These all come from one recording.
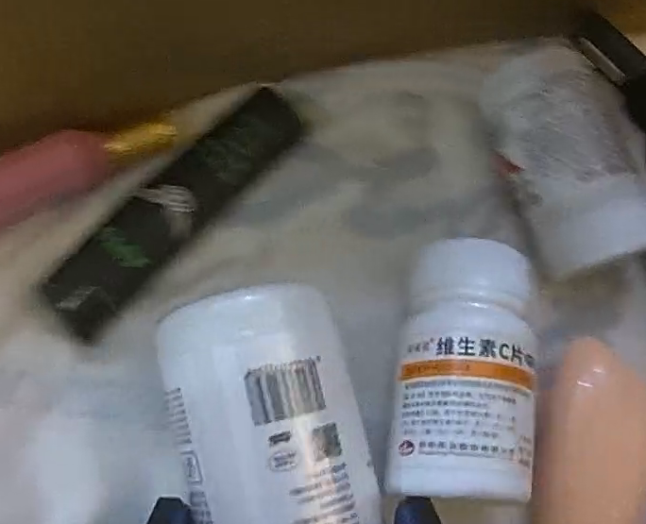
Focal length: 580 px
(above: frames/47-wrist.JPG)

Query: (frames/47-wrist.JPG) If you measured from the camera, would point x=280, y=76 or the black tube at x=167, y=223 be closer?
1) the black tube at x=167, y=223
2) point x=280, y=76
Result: 1
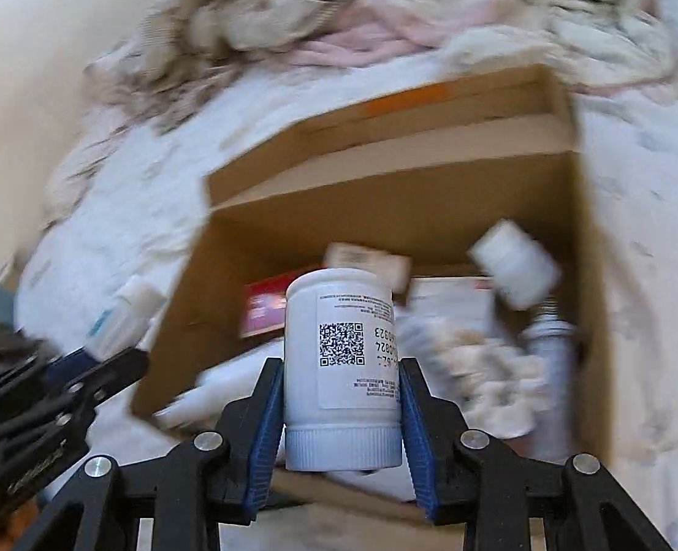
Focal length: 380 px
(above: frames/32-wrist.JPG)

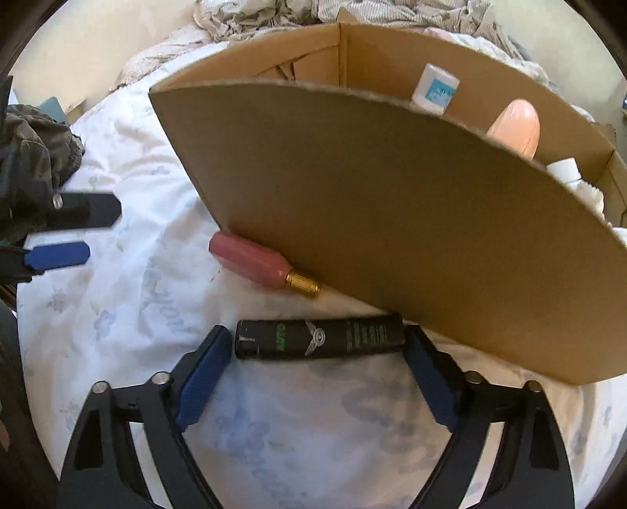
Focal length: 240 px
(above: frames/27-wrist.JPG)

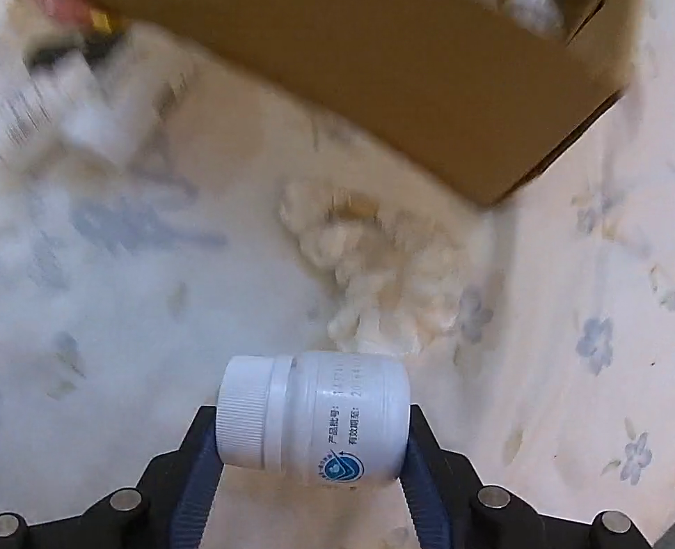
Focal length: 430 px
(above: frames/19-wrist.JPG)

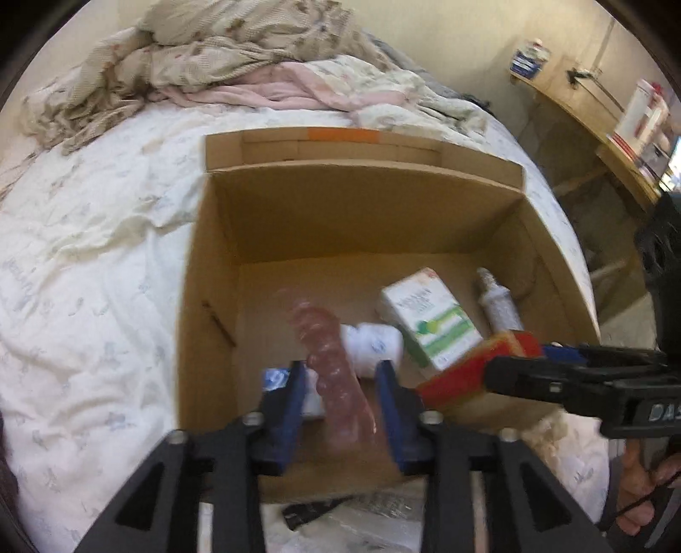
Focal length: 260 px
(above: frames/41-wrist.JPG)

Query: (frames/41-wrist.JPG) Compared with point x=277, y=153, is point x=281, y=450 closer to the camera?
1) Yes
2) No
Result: 1
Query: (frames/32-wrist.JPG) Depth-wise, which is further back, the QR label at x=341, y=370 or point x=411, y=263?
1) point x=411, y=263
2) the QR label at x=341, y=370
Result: 1
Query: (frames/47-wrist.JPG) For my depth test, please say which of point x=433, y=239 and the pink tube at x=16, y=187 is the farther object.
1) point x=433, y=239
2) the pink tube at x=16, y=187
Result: 1
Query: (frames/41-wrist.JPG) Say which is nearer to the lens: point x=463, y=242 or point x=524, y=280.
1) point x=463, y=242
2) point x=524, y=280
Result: 2
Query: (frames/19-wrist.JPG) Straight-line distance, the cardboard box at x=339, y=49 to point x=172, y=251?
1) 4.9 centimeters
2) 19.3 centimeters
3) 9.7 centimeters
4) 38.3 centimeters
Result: 3
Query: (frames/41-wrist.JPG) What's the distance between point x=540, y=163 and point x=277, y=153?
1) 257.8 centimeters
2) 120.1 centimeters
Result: 2
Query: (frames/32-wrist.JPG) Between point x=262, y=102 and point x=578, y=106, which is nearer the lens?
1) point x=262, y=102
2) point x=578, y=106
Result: 2
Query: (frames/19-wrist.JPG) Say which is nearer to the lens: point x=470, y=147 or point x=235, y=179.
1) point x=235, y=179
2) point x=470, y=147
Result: 2
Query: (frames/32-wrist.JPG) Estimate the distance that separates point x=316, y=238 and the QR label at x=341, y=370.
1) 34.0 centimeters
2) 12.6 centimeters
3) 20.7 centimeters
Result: 3
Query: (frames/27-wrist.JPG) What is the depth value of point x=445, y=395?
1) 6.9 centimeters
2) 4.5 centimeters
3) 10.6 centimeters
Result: 1
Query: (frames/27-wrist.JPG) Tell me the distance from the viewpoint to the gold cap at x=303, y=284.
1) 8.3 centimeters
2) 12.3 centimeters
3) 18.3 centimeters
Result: 2
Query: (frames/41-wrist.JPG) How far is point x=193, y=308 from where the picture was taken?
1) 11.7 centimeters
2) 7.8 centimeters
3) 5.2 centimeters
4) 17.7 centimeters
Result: 1
